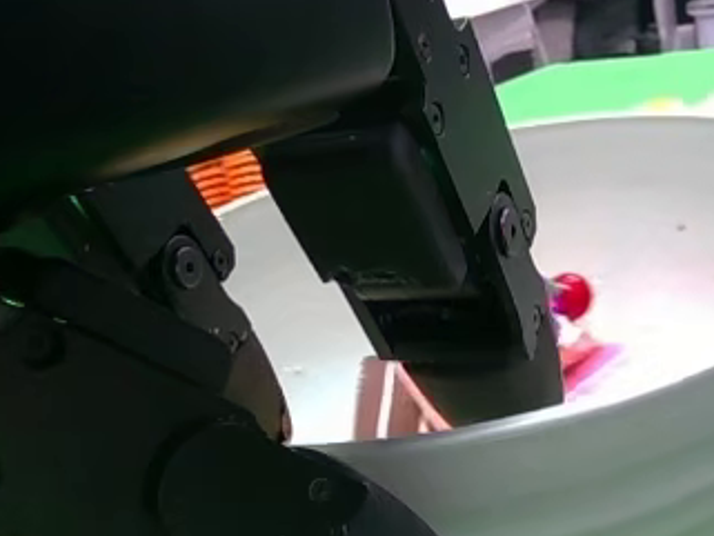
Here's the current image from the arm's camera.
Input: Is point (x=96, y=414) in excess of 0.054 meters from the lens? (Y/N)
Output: Y
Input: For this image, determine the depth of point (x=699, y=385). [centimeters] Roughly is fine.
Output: Roughly 15 centimeters
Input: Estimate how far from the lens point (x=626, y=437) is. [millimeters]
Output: Roughly 148 millimeters
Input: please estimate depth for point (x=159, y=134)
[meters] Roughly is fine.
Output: Roughly 0.08 meters
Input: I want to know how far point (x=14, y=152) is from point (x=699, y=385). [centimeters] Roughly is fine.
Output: Roughly 12 centimeters
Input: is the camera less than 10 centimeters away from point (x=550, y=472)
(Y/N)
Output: N
